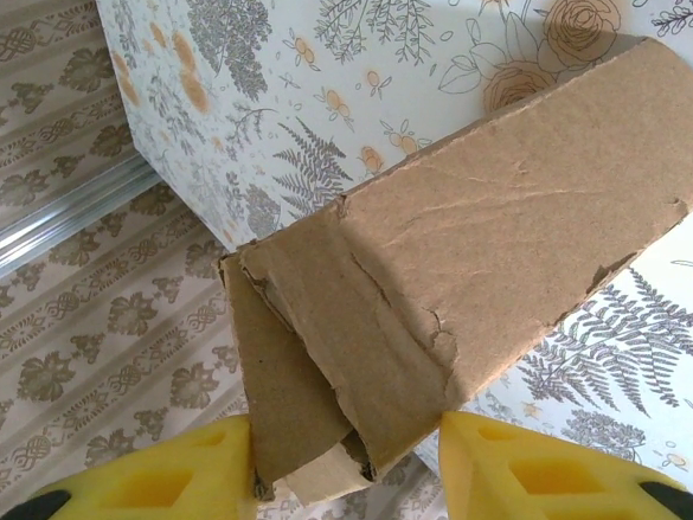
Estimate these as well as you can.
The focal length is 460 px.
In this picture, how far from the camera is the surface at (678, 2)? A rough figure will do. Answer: 6 inches
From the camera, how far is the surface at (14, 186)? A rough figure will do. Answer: 24 inches
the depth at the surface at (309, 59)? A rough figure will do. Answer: 11 inches
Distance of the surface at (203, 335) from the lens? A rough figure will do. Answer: 27 inches
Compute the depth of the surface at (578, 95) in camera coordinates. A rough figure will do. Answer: 5 inches
